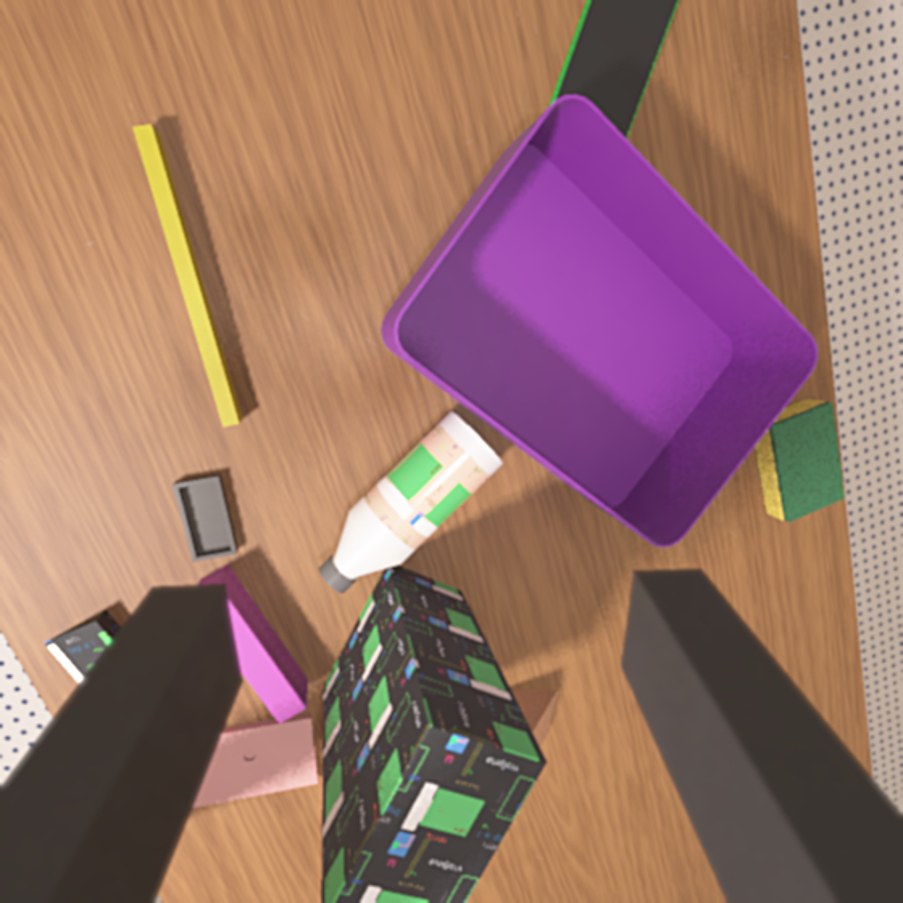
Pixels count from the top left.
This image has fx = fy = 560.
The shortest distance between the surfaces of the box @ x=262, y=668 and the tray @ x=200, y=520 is 1.1 centimeters.
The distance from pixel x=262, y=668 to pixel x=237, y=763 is 12.4 centimeters.
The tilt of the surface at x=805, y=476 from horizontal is 0 deg.
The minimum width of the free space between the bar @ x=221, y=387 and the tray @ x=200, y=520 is 4.2 centimeters.
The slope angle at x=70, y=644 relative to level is 22 deg.
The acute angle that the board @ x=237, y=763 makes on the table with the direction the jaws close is 2 deg.
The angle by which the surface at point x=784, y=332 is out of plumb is 0 deg.
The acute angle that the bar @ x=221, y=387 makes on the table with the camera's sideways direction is 79 deg.
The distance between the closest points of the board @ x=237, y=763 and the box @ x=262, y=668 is 2.5 centimeters.
